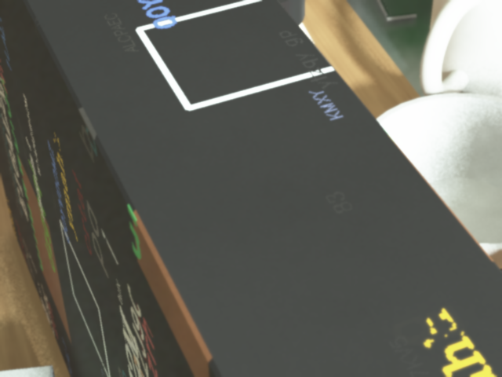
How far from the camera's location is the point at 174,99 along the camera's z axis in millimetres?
237

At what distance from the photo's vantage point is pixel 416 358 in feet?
0.604

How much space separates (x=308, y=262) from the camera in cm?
20.1

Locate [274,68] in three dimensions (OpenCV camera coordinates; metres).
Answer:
(0.005, -0.027, 0.245)

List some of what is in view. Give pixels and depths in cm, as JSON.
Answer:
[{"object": "mug", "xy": [464, 49], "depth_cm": 53.9}]

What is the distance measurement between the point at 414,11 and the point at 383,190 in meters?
0.440

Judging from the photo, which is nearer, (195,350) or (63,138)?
(195,350)

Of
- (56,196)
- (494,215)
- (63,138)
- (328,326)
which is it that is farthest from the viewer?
(494,215)

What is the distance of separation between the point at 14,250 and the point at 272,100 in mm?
287

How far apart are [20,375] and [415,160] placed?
218mm

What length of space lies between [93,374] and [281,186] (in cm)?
16.5

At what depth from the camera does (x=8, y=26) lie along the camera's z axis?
0.309 meters

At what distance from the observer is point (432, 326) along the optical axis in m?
0.189

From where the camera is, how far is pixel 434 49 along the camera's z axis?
1.659ft

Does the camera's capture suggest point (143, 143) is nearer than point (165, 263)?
No

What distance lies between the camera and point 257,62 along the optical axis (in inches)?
9.70

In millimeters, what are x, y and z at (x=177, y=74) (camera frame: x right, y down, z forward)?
(-16, -25, 244)

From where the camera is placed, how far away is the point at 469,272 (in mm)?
199
